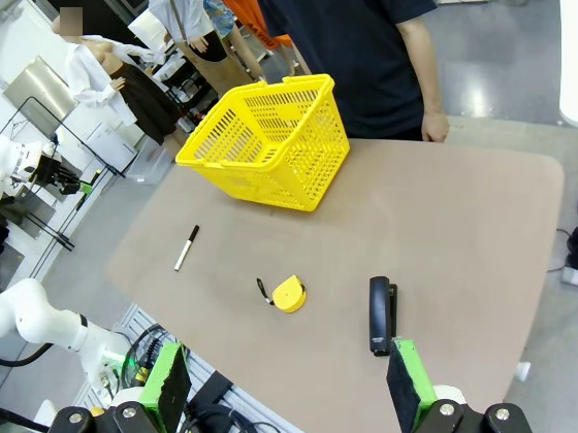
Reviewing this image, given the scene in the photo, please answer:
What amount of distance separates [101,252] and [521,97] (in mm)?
3674

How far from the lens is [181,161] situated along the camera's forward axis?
0.842 m

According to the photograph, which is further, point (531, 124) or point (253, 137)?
point (531, 124)

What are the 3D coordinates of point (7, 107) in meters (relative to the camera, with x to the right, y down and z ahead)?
(-3.173, -1.274, 3.259)

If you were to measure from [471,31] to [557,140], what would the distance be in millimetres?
1400

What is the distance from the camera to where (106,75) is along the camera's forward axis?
6.884 feet

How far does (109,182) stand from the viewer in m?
4.267

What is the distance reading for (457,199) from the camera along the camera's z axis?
24.40 inches

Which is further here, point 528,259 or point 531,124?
point 531,124

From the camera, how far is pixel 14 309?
0.763 m

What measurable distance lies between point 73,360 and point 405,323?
3.050 meters

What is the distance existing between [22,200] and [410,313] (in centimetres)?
458.8

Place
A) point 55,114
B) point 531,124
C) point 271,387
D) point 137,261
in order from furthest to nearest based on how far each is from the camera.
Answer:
point 55,114 > point 531,124 > point 137,261 > point 271,387

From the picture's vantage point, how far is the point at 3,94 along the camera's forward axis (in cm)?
318.2

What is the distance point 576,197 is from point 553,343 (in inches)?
26.54

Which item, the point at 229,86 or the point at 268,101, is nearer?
the point at 268,101

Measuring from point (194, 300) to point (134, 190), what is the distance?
322.3cm

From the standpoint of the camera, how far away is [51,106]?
361.4 cm

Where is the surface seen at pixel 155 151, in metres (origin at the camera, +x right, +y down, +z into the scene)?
(-1.411, -0.702, 3.753)

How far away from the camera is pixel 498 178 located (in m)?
0.596

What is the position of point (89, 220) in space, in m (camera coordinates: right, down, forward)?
(-2.360, 0.026, 3.995)

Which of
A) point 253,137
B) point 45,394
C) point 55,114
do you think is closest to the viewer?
point 253,137

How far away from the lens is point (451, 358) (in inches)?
18.51
